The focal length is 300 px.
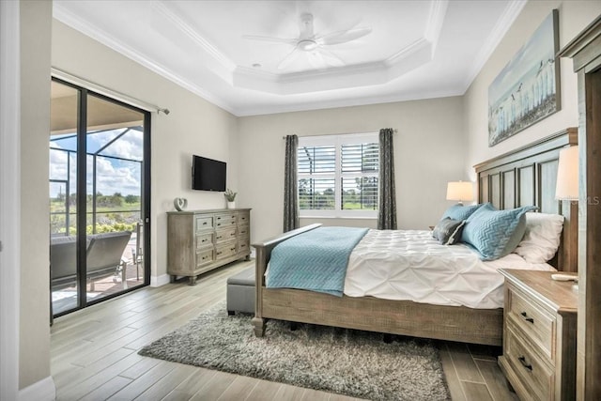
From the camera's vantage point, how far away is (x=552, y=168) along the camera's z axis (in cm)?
205

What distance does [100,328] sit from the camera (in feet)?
8.41

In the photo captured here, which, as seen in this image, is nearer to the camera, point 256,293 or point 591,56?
point 591,56

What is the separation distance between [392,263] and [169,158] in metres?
3.26

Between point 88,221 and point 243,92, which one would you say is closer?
point 88,221

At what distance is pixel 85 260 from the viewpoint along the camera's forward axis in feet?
9.96

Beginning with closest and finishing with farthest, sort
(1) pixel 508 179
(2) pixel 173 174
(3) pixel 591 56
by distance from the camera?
(3) pixel 591 56
(1) pixel 508 179
(2) pixel 173 174

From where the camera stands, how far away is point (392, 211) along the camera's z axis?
188 inches

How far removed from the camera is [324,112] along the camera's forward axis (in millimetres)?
5254

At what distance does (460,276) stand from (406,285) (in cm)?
36

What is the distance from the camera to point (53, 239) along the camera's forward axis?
275 cm

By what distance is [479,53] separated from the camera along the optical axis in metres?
3.49

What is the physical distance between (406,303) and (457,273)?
406 mm

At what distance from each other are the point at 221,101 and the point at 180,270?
2.92m

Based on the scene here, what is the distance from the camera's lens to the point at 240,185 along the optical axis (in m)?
5.76

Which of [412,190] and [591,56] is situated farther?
[412,190]

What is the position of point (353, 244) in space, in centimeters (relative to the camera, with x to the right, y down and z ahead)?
(44, 37, 248)

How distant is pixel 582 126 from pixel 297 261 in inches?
70.9

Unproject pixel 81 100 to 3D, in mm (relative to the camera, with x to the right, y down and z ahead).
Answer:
(-2199, -1008, 2980)

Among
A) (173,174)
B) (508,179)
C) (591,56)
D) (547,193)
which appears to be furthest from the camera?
(173,174)

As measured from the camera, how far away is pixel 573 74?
1.84 meters

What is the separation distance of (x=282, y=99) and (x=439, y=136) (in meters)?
2.62

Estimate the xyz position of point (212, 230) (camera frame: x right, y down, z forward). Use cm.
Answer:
(-127, 43, 430)
